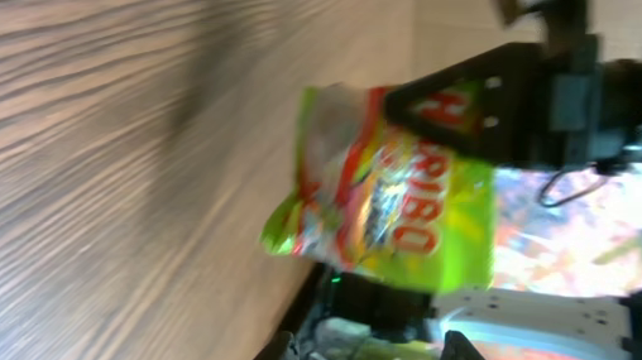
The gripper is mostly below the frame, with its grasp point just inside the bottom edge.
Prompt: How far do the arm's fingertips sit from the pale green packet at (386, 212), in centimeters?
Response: 14.4

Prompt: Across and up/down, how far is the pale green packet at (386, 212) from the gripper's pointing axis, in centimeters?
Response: 1.3 to the right, then 3.4 down

